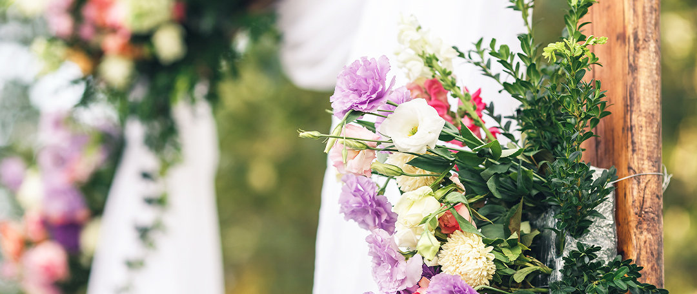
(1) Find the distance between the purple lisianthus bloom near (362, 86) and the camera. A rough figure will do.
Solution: 48 centimeters
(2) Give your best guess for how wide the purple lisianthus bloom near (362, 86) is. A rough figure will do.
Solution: 8 centimeters
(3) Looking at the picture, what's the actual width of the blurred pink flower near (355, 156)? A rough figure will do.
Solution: 6 centimeters
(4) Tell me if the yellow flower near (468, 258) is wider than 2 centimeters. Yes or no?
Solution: yes
